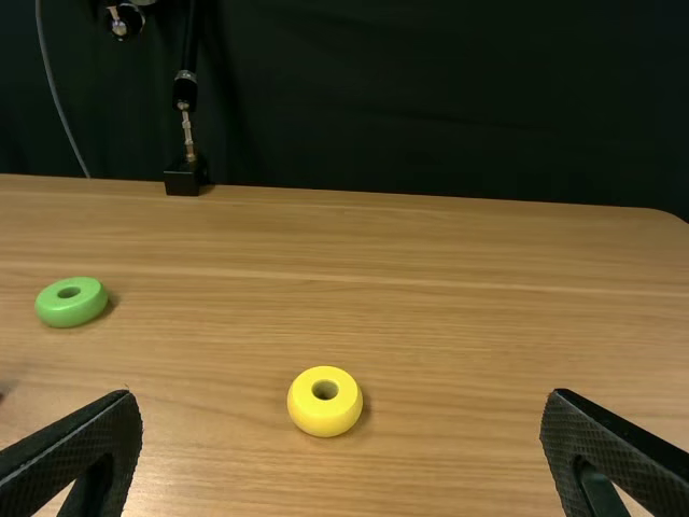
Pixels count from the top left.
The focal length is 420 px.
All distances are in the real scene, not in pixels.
Between pixel <357, 309> and pixel <156, 249>, the distance is twenty-four centimetres.
The distance from pixel <168, 484> to pixel <565, 488> is twenty-two centimetres.
From the lens, pixel <565, 488> is about eight centimetres away.
Pixel <396, 59> lies at a distance from pixel <71, 215> of about forty-nine centimetres.
Of the pair pixel <71, 215> and pixel <357, 309>, the one farther out is pixel <71, 215>.
Of the two, pixel <168, 484> and pixel <156, 249>, the farther is pixel <156, 249>.
Of pixel <396, 59> and pixel <182, 429>, the one in front from the camera's view is pixel <182, 429>.
